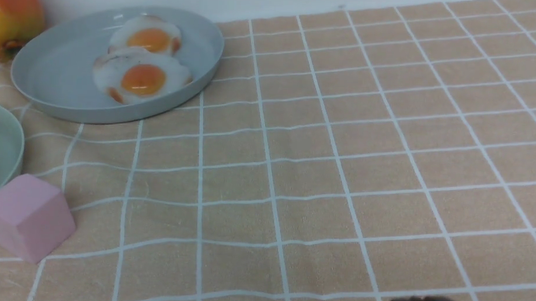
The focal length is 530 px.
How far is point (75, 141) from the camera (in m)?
0.43
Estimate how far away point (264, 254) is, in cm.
33.0
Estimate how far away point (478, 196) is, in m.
0.35
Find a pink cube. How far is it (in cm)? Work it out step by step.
Location: (26, 213)
Edges: (5, 185), (54, 249)
Size in the image = sqrt((54 - 5)^2 + (249 - 185)^2) = 81 px
True size ≈ 5.1 cm
Depth = focal length * true size / size in the image = 530 * 5.1 / 81 = 33.4 cm
